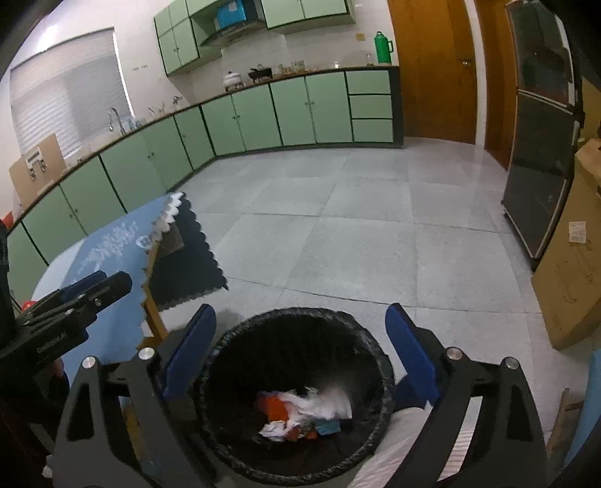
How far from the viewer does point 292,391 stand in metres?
0.461

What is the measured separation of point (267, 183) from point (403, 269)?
117.4 cm

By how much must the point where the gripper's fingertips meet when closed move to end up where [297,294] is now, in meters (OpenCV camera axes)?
(-0.020, 0.144, 0.707)

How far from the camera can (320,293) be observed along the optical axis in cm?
82.0

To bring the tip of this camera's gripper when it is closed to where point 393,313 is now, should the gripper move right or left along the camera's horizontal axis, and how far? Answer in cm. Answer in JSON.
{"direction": "right", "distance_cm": 4.4}

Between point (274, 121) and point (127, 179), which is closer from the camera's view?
point (127, 179)

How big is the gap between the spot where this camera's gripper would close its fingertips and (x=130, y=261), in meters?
0.309

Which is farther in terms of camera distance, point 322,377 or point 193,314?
point 193,314

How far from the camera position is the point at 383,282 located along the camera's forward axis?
80.0cm

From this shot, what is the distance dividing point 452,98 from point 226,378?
2.765 meters

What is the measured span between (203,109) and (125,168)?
1167 mm

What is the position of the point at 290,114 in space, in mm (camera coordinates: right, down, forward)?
(-115, -1238, 1916)

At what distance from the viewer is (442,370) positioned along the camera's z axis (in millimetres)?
62

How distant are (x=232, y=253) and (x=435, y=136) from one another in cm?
234.0

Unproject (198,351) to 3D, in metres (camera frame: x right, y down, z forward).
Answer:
(-0.048, 0.048, 0.089)

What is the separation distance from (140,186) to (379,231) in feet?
6.443

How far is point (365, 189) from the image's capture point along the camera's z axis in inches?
52.22

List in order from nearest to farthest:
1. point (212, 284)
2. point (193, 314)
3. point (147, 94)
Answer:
1. point (212, 284)
2. point (193, 314)
3. point (147, 94)

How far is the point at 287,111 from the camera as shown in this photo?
1.899 metres

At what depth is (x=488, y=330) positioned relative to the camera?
0.538 m

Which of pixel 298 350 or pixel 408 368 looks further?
pixel 298 350

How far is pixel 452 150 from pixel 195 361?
2.353 metres

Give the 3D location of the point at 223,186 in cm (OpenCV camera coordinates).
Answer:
(-65.4, -49.0, 178.7)

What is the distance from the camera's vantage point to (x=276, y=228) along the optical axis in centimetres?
117.7

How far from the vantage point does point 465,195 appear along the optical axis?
1116 millimetres

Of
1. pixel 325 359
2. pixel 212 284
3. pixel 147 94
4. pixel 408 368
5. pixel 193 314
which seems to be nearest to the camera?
pixel 408 368

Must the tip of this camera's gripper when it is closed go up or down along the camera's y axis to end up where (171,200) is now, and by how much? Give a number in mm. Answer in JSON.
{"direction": "up", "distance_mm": 143}
